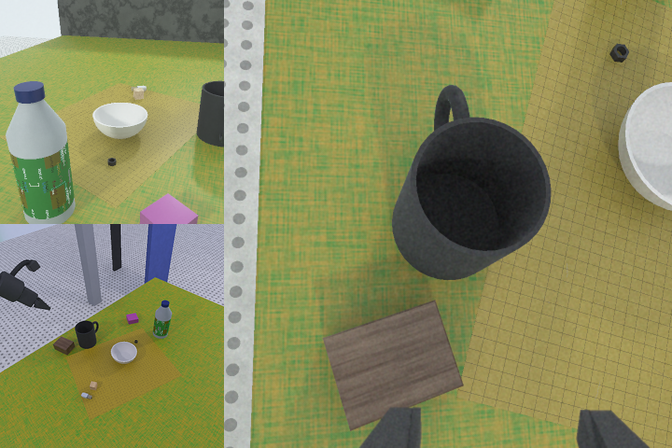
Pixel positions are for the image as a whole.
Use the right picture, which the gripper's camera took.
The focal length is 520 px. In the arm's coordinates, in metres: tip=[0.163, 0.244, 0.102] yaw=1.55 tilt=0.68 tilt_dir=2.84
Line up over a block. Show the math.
Block: at (392, 363)
Where the gripper would land if lowered vertically: (399, 380)
Offset right in the image ≈ -0.004 m
Offset up in the image ≈ 0.009 m
Image right, in the arm's axes = (cos(yaw), sin(yaw)) = (cos(1.55), sin(1.55)) = (0.021, 1.000)
Image up, in the arm's axes = (-sin(yaw), cos(yaw)) = (-1.000, 0.021)
Move = offset right × image right + offset up × image up = -0.004 × (0.021, 1.000) + 0.009 × (-1.000, 0.021) = (-0.009, -0.004) m
New position = tip + move = (0.163, 0.244) + (-0.009, -0.004) = (0.154, 0.240) m
Distance to move = √((-0.009)² + (-0.004)²) = 0.010 m
Already lined up (within 0.02 m)? 0.010 < 0.02, so yes
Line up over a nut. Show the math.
Nut: at (622, 49)
Where the gripper would land if lowered vertically: (399, 380)
Offset right in the image ≈ 0.179 m
Offset up in the image ≈ 0.264 m
Image right, in the arm's axes = (cos(yaw), sin(yaw)) = (cos(1.55), sin(1.55)) = (0.021, 1.000)
Image up, in the arm's axes = (-sin(yaw), cos(yaw)) = (-1.000, 0.021)
Move = offset right × image right + offset up × image up = 0.179 × (0.021, 1.000) + 0.264 × (-1.000, 0.021) = (-0.260, 0.185) m
New position = tip + move = (0.163, 0.244) + (-0.260, 0.185) = (-0.097, 0.429) m
Distance to move = √((-0.260)² + 0.185²) = 0.319 m
Already lined up (within 0.02 m)? 0.319 ≥ 0.02, so no
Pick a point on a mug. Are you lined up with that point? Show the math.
Mug: at (468, 193)
Where the gripper would land if lowered vertically: (399, 380)
Offset right in the image ≈ 0.048 m
Offset up in the image ≈ 0.126 m
Image right, in the arm's axes = (cos(yaw), sin(yaw)) = (cos(1.55), sin(1.55)) = (0.021, 1.000)
Image up, in the arm's axes = (-sin(yaw), cos(yaw)) = (-1.000, 0.021)
Move = offset right × image right + offset up × image up = 0.048 × (0.021, 1.000) + 0.126 × (-1.000, 0.021) = (-0.125, 0.051) m
New position = tip + move = (0.163, 0.244) + (-0.125, 0.051) = (0.038, 0.295) m
Distance to move = √((-0.125)² + 0.051²) = 0.135 m
Lined up (within 0.02 m)? 0.135 ≥ 0.02, so no
